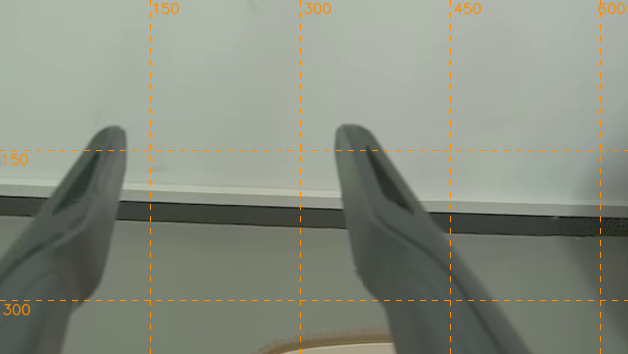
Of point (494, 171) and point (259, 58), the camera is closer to point (259, 58).
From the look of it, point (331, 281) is 740 mm from the camera.
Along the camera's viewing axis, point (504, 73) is 717 mm out.
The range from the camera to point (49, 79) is 610 mm.
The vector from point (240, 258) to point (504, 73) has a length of 422 mm.
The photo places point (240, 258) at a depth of 741 mm.
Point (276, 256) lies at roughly 757 mm from the camera.
